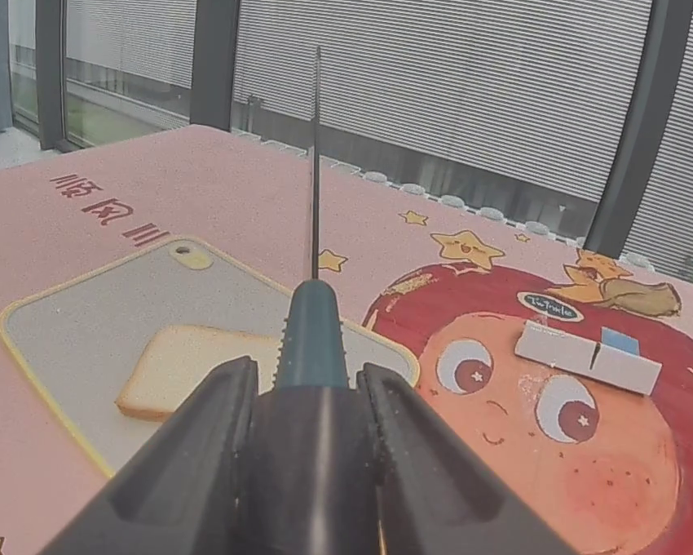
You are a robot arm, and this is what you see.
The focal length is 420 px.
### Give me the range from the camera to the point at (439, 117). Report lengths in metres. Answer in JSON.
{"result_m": 1.24}

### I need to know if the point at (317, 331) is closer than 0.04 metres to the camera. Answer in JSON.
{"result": false}

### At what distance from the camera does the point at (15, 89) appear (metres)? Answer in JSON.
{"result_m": 2.30}

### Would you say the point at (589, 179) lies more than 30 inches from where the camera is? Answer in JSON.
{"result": true}

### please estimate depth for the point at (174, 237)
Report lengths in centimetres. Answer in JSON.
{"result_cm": 40}

